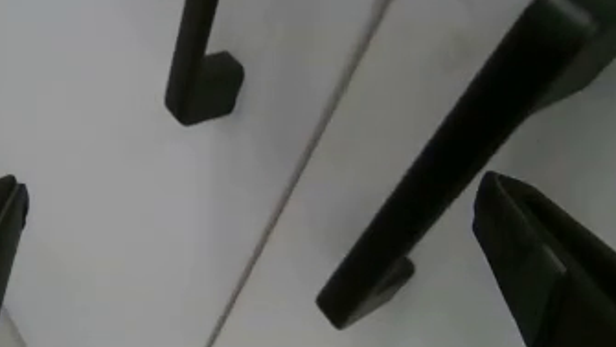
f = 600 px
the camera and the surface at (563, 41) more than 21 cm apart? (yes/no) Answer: No.
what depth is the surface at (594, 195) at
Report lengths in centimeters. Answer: Looks like 12.6 cm.
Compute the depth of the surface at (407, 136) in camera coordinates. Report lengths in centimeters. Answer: Close to 15.3 cm.
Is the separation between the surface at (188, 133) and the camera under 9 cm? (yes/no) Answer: No.
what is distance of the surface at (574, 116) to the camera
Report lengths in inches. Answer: 4.9 in or so.
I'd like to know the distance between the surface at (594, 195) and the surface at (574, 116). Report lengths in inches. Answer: approx 0.6 in
